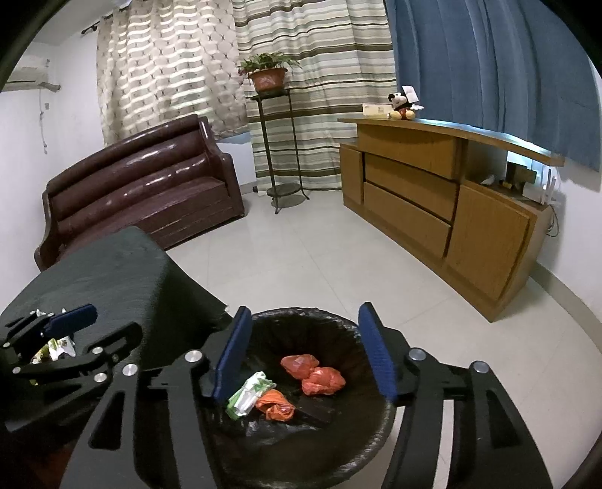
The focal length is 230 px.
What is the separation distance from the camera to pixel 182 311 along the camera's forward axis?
0.870ft

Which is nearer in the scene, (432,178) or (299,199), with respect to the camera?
(432,178)

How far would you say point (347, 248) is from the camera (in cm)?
126.0

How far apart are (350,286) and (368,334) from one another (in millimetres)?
946

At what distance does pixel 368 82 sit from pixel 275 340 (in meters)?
1.85

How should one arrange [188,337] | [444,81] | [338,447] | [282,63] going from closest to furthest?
[338,447]
[188,337]
[444,81]
[282,63]

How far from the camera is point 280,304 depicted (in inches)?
38.90

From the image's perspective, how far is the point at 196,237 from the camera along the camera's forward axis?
1619 millimetres

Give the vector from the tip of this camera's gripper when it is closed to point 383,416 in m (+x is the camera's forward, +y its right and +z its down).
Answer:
(0.046, 0.076, 0.123)

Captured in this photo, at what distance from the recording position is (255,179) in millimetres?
2251

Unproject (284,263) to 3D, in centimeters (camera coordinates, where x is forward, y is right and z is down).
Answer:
(123.9, -10.9, 5.3)

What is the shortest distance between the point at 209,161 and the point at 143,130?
2.670 feet

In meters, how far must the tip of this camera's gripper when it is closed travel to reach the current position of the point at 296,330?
0.19

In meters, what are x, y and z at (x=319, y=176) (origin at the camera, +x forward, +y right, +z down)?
(1.955, 0.126, -0.671)

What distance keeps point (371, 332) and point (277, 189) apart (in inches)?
72.41

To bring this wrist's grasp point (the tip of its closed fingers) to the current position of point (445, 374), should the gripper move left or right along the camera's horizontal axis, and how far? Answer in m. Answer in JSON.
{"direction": "right", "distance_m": 0.048}

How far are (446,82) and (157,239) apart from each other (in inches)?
86.33

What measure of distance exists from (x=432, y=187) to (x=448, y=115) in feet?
2.19

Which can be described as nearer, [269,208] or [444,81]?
[444,81]

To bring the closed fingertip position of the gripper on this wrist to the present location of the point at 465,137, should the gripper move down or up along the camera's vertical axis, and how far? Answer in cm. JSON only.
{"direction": "up", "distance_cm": 40.9}

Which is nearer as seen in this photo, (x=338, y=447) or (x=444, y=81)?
(x=338, y=447)

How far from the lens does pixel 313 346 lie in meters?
0.31

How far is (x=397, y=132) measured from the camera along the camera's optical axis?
2.753ft

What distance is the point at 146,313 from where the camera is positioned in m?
0.19

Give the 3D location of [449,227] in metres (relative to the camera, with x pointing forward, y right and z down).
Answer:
(0.798, 0.581, -0.103)

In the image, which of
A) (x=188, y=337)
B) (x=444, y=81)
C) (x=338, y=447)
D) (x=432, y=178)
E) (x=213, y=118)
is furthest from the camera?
(x=213, y=118)

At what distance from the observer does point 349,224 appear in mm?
1477
